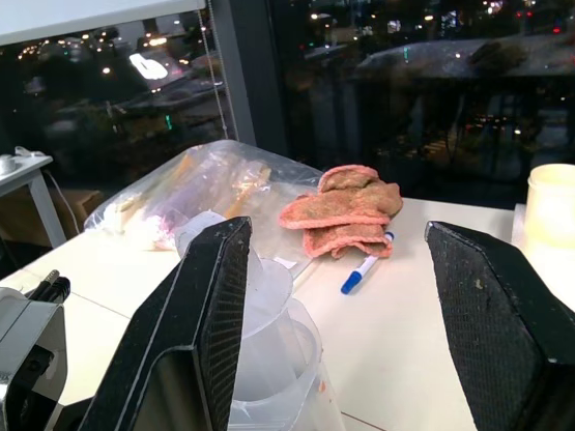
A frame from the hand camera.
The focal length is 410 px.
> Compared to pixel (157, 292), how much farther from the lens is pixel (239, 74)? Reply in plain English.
About 93.8 centimetres.
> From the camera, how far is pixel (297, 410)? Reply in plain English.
I'd estimate 18.3 centimetres.
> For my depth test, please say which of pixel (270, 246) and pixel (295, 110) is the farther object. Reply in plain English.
Looks like pixel (295, 110).
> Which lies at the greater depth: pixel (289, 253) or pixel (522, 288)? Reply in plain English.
Pixel (289, 253) is more distant.
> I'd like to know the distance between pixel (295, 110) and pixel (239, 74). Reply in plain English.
17.6 centimetres or so.
